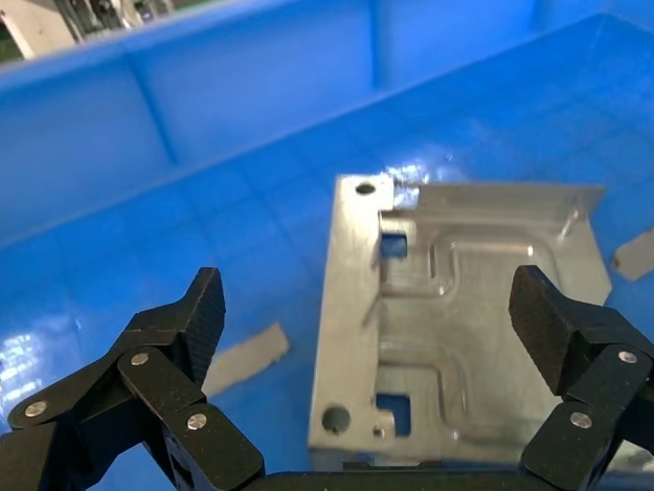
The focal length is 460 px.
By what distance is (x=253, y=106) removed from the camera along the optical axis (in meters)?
0.414

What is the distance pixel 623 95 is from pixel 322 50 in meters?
0.307

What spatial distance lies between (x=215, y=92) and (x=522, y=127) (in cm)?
28.6

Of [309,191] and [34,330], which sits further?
[309,191]

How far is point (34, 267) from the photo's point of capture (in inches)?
14.40

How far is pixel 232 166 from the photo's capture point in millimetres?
431

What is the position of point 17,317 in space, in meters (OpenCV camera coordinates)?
(-0.225, 0.053, 0.331)

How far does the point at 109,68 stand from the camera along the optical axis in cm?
33.5

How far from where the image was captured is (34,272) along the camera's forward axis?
14.25 inches

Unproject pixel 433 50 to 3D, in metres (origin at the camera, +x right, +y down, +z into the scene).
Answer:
(0.113, -0.205, 0.479)

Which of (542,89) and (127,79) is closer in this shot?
(127,79)

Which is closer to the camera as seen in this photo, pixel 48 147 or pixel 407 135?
pixel 48 147

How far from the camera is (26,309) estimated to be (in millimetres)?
335

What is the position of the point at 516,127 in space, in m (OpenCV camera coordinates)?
(0.182, -0.113, 0.433)

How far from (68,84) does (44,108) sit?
26 millimetres

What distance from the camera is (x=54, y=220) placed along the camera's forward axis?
39.2 cm

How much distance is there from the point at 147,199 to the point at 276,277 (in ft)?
0.530

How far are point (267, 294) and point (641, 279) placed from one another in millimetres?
258

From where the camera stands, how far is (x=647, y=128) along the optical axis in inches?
16.32

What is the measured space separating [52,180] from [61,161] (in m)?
0.018

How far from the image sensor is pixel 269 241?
359 millimetres
